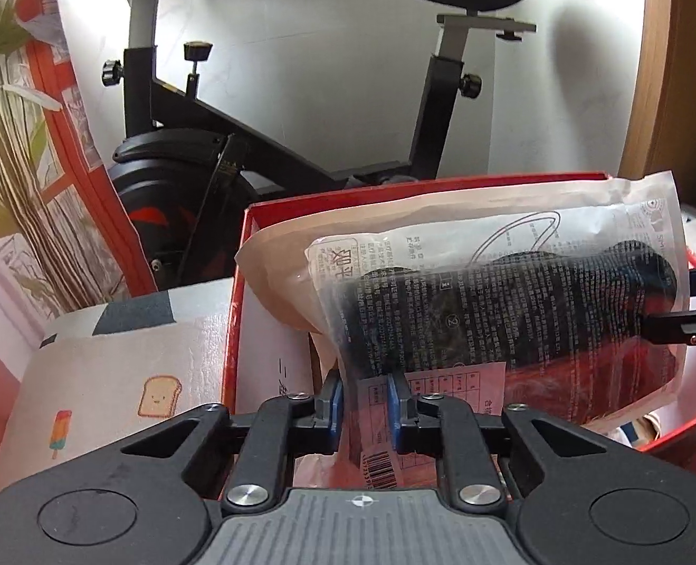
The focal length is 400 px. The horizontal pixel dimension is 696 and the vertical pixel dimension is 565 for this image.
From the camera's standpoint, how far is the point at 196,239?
78.6 centimetres

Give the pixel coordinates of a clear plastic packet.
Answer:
[508,315]

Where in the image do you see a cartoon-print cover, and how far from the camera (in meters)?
(123, 352), 0.353 meters

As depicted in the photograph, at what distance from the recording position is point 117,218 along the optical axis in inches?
23.46

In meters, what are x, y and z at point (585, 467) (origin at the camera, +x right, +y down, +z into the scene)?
(0.045, 0.035, 0.059)

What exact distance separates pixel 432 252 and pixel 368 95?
3.028 ft

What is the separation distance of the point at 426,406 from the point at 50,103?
24.09 inches

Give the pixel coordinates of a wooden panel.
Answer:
(687, 62)

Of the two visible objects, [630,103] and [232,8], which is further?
[232,8]

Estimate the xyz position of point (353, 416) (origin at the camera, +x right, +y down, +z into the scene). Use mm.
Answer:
(2, 50, 141)

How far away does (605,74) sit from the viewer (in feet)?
1.694

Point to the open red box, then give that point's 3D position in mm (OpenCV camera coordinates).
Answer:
(231, 339), at (-56, 27, 184)

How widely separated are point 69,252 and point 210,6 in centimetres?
68.4

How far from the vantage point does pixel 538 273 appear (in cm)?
15.6

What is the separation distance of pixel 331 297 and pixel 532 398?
10.1cm

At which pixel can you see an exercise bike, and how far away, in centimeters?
[275, 154], 74.1 centimeters

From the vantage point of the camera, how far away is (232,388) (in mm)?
166

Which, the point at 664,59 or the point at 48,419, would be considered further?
the point at 664,59

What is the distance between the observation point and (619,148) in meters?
0.539

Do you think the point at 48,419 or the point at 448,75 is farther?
the point at 448,75

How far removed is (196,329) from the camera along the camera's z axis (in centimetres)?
37.2

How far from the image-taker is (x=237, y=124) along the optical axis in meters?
0.695
